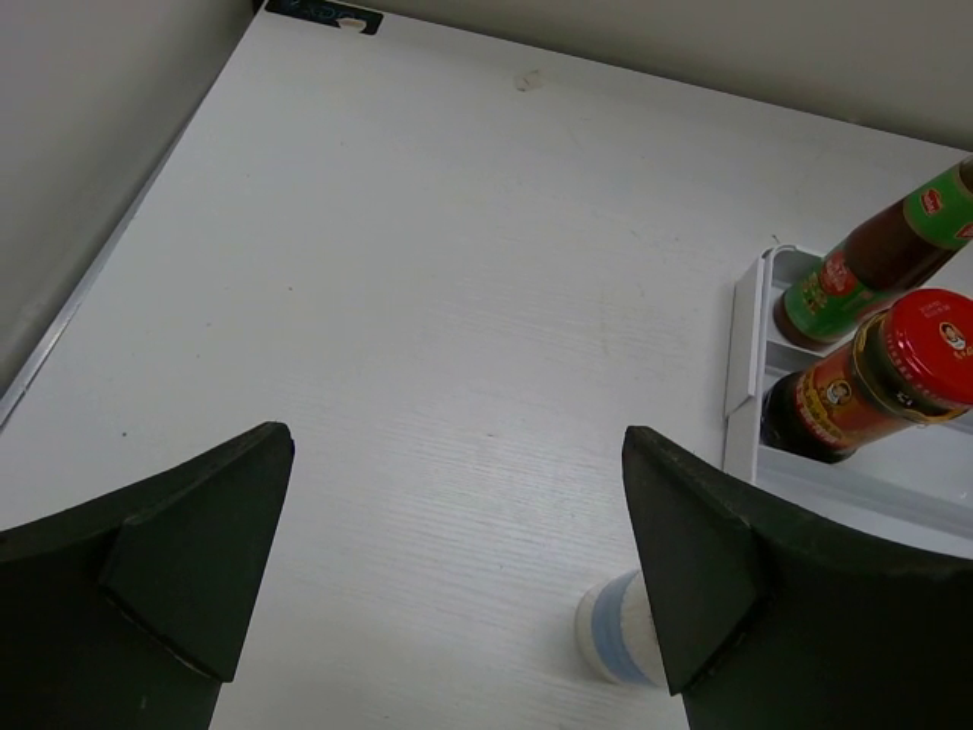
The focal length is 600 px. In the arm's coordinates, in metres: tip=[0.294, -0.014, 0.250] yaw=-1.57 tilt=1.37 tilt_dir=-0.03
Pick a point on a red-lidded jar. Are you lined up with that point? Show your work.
Red-lidded jar: at (900, 376)
Where the gripper would land, going straight down: (415, 580)
Error right in the picture ≈ 0.235 m
Error up in the picture ≈ 0.083 m
Picture right, in the arm's axes = (cos(yaw), sin(yaw)) = (cos(-1.57), sin(-1.57)) = (0.001, -1.000)
Picture up, in the arm's axes = (-sin(yaw), cos(yaw)) = (1.000, 0.001)
Move = error right × picture right + error up × picture up = 0.235 × (0.001, -1.000) + 0.083 × (1.000, 0.001) = (0.083, -0.235) m
Target = tip + move = (0.294, -0.014) + (0.083, -0.235) = (0.377, -0.249) m
Distance to move = √(0.083² + (-0.235)²) = 0.249 m
Lined up (within 0.02 m)? 0.249 ≥ 0.02, so no
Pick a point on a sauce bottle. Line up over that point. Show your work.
Sauce bottle: at (903, 244)
Where the gripper would land, going straight down: (415, 580)
Error right in the picture ≈ 0.271 m
Error up in the picture ≈ 0.174 m
Picture right, in the arm's axes = (cos(yaw), sin(yaw)) = (cos(-1.57), sin(-1.57)) = (0.001, -1.000)
Picture up, in the arm's axes = (-sin(yaw), cos(yaw)) = (1.000, 0.001)
Move = error right × picture right + error up × picture up = 0.271 × (0.001, -1.000) + 0.174 × (1.000, 0.001) = (0.174, -0.271) m
Target = tip + move = (0.294, -0.014) + (0.174, -0.271) = (0.468, -0.285) m
Distance to move = √(0.174² + (-0.271)²) = 0.322 m
Lined up before moving (within 0.02 m)? 0.322 ≥ 0.02, so no
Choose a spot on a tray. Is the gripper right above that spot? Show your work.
Tray: at (903, 490)
Where the gripper would land, going straight down: (415, 580)
Error right in the picture ≈ 0.313 m
Error up in the picture ≈ 0.056 m
Picture right, in the arm's axes = (cos(yaw), sin(yaw)) = (cos(-1.57), sin(-1.57)) = (0.001, -1.000)
Picture up, in the arm's axes = (-sin(yaw), cos(yaw)) = (1.000, 0.001)
Move = error right × picture right + error up × picture up = 0.313 × (0.001, -1.000) + 0.056 × (1.000, 0.001) = (0.056, -0.313) m
Target = tip + move = (0.294, -0.014) + (0.056, -0.313) = (0.350, -0.327) m
Distance to move = √(0.056² + (-0.313)²) = 0.318 m
Lined up (within 0.02 m)? 0.318 ≥ 0.02, so no
